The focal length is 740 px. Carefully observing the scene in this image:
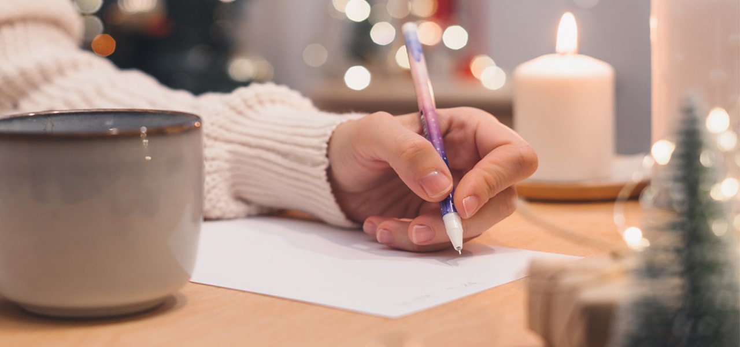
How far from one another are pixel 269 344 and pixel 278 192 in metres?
0.36

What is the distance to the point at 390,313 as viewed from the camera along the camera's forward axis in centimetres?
37

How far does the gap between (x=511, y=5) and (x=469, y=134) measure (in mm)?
1572

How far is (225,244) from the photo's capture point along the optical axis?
0.55 metres

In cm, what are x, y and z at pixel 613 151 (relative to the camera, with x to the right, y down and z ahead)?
(27, -2, 82)

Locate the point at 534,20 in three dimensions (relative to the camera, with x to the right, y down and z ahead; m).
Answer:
(0.45, -0.42, 2.03)

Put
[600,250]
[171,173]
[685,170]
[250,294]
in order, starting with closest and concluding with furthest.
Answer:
[685,170], [171,173], [250,294], [600,250]

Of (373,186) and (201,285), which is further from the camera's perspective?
(373,186)

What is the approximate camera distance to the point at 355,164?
1.96ft

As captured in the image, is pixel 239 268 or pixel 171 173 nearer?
pixel 171 173

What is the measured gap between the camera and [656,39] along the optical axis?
600mm

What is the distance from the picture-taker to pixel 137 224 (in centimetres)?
34

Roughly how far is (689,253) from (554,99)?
0.53m

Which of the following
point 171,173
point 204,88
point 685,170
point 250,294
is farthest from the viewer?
point 204,88

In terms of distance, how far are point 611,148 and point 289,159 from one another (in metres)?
0.35

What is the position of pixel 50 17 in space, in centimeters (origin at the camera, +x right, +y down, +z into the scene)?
(-38, -18, 87)

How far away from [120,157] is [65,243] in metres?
0.05

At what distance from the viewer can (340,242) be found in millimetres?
568

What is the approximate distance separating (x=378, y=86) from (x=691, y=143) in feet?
6.17

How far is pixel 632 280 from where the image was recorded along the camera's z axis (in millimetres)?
246

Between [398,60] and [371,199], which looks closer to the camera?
[371,199]

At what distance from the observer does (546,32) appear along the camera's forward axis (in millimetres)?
2008

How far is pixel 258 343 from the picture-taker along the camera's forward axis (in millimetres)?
336
